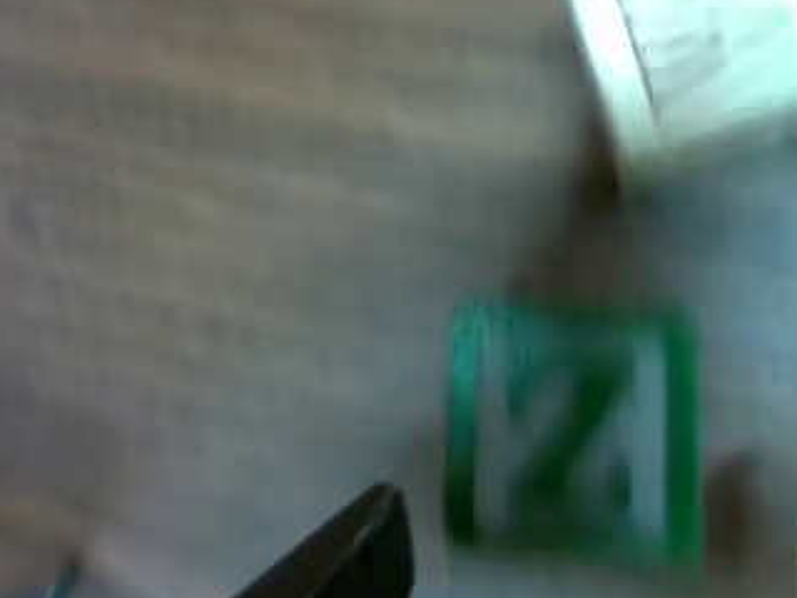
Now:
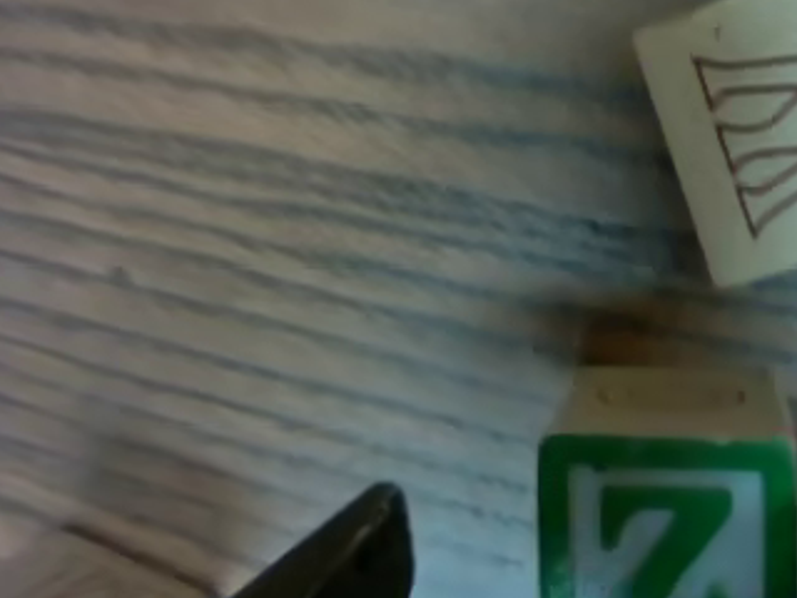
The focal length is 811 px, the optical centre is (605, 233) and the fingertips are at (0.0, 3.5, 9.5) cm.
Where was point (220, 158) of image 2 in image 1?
[146, 97]
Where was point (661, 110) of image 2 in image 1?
[577, 1]
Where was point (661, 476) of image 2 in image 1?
[565, 338]
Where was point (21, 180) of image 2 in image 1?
out of view
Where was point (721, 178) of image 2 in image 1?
[628, 61]
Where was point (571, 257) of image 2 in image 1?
[488, 199]
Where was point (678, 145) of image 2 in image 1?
[591, 33]
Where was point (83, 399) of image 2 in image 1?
out of view
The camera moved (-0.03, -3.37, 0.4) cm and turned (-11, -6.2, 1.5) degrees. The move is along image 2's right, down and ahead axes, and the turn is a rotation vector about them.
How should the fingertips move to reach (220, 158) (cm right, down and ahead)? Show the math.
In image 1: (146, 97)
Lens distortion: small
Without the rotation = (146, 97) rotated by (11, 6.2, -1.5) degrees = (231, -47)
Disparity in y = -47 - 158 = -205 px
Pixels from centre = -47 - 233 = -280 px
Depth = (focal length * move down - pixels from centre * move ahead) / disparity = (811 * (-3.37) - (-280) * 0.4) / (-205) = (-2733.07 - (-112)) / (-205) = -2621.07 / (-205) = 12.8 cm
Right of the camera = (x - centre x) * depth / focal length = (220 - 605) * 12.8 / 811 = -6.1 cm
Down from the camera = (y - centre y) * depth / focal length = (158 - 233) * 12.8 / 811 = -1.2 cm
Offset = (right, down, depth) - fingertips = (-6.1, -1.2, 12.8) - (0.0, 3.5, 9.5) = (-6.1, -4.7, 3.3) cm
Would closing now pinch that exact spot? no
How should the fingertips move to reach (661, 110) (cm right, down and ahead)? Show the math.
In image 1: (577, 1)
Lens distortion: small
Without the rotation = (577, 1) rotated by (11, 6.2, -1.5) degrees = (658, -181)
Disparity in y = -181 - 110 = -291 px
Pixels from centre = -181 - 233 = -414 px
Depth = (focal length * move down - pixels from centre * move ahead) / disparity = (811 * (-3.37) - (-414) * 0.4) / (-291) = (-2733.07 - (-165.6)) / (-291) = -2567.47 / (-291) = 8.8 cm
Right of the camera = (x - centre x) * depth / focal length = (661 - 605) * 8.8 / 811 = 0.6 cm
Down from the camera = (y - centre y) * depth / focal length = (110 - 233) * 8.8 / 811 = -1.3 cm
Offset = (right, down, depth) - fingertips = (0.6, -1.3, 8.8) - (0.0, 3.5, 9.5) = (0.6, -4.8, -0.7) cm
Would closing now pinch that exact spot? no
